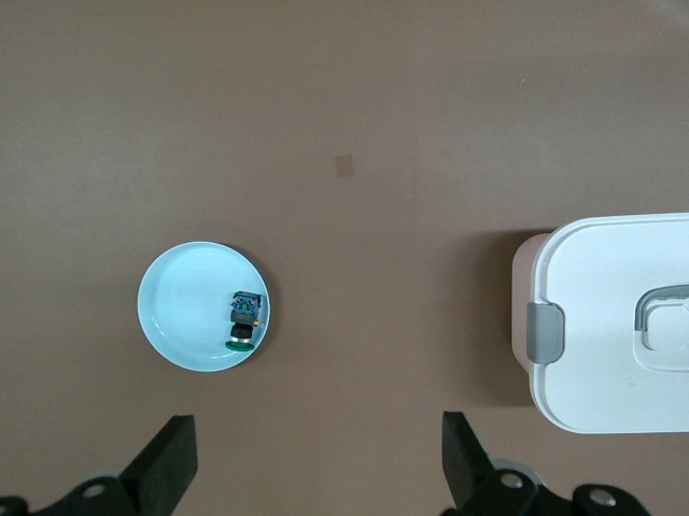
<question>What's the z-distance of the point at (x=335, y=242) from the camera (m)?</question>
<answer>~0.579 m</answer>
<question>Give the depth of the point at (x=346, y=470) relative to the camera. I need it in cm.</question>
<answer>~61.9 cm</answer>
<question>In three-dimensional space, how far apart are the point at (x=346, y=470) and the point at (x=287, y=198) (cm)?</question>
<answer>~40.9 cm</answer>
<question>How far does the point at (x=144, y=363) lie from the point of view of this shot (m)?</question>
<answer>~0.604 m</answer>
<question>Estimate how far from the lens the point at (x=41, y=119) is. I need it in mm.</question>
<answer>~564 mm</answer>
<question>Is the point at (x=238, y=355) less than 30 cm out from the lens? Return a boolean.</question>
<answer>false</answer>
